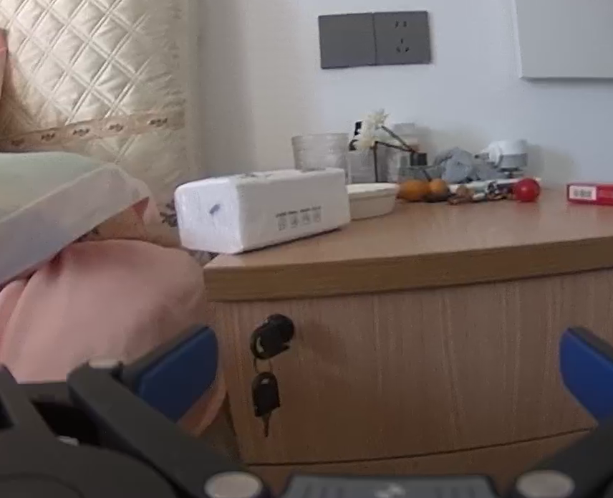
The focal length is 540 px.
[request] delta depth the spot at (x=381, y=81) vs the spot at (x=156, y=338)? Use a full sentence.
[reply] How much farther the spot at (x=381, y=81) is than the spot at (x=156, y=338) from the camera: 32 cm.
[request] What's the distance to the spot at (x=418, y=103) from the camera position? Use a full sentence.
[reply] Seen from the camera, the spot at (x=418, y=103) lies at a depth of 78 cm.
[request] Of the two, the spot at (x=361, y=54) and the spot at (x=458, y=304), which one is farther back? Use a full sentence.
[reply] Of the spot at (x=361, y=54) and the spot at (x=458, y=304), the more distant from the viewpoint is the spot at (x=361, y=54).
